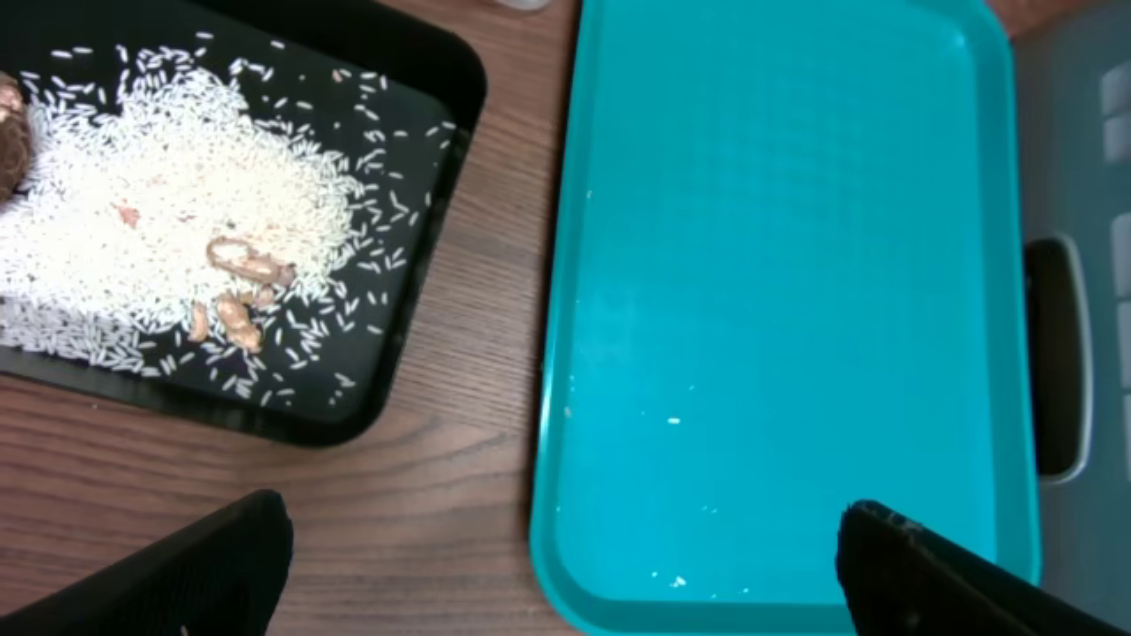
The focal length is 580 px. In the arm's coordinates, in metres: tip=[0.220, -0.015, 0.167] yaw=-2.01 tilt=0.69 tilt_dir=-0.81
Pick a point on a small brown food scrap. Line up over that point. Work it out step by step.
Small brown food scrap: at (198, 329)
Spot straight below the gripper: (454, 458)
Error right in the image: about -0.107 m
Error up in the image: about 0.052 m
Image right, in the arm's axes = (cos(yaw), sin(yaw)) = (cos(-2.01), sin(-2.01)) = (-0.425, -0.905)
Image up, in the arm's axes = (-sin(yaw), cos(yaw)) = (0.905, -0.425)
Move = error right * image right + error up * image up = -0.107 * (-0.425, -0.905) + 0.052 * (0.905, -0.425) = (0.093, 0.075) m
Target = tip + move = (0.220, -0.015) + (0.093, 0.075) = (0.313, 0.060) m
Distance to move = sqrt(0.093^2 + 0.075^2) = 0.119 m
Lined up before the move (within 0.02 m)? 0.119 >= 0.02, so no
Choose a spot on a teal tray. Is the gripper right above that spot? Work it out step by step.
Teal tray: at (787, 368)
Spot straight below the gripper: (454, 458)
Error right in the image: about 0.179 m
Error up in the image: about 0.047 m
Image right, in the arm's axes = (cos(yaw), sin(yaw)) = (cos(-2.01), sin(-2.01)) = (-0.425, -0.905)
Image up, in the arm's axes = (-sin(yaw), cos(yaw)) = (0.905, -0.425)
Move = error right * image right + error up * image up = 0.179 * (-0.425, -0.905) + 0.047 * (0.905, -0.425) = (-0.034, -0.182) m
Target = tip + move = (0.220, -0.015) + (-0.034, -0.182) = (0.186, -0.197) m
Distance to move = sqrt((-0.034)^2 + (-0.182)^2) = 0.185 m
Lined up (within 0.02 m)? 0.185 >= 0.02, so no
